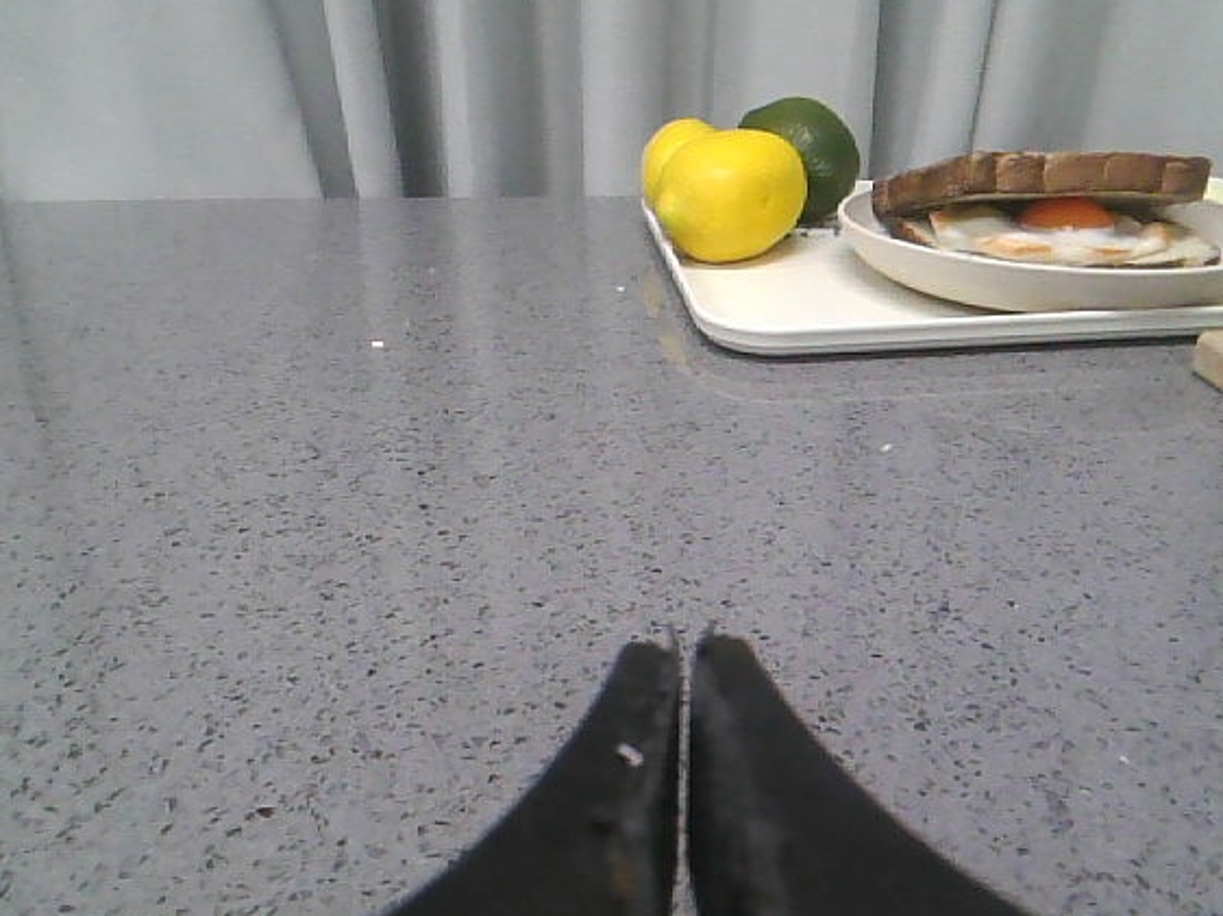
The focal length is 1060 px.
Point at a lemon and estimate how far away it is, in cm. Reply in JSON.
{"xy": [730, 194], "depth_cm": 50.5}
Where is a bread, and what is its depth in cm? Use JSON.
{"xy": [986, 172], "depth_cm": 46.6}
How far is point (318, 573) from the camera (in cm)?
27.8
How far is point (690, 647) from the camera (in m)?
0.247
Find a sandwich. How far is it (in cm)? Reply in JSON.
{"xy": [1019, 205], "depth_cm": 50.1}
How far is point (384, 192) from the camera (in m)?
0.681
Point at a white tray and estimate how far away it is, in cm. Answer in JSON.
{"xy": [806, 296], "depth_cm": 48.9}
